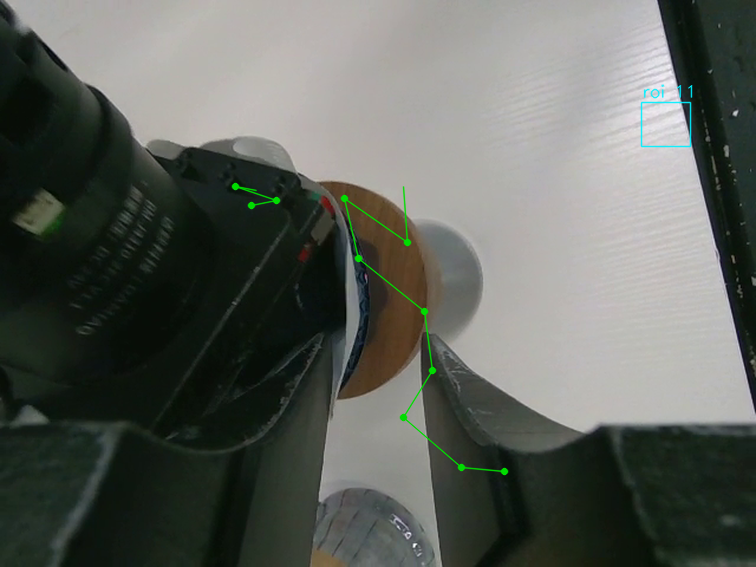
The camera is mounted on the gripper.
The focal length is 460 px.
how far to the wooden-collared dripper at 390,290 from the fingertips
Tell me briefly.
From the end effector fingertips to the wooden-collared dripper at 390,290 it is 4.5 centimetres.
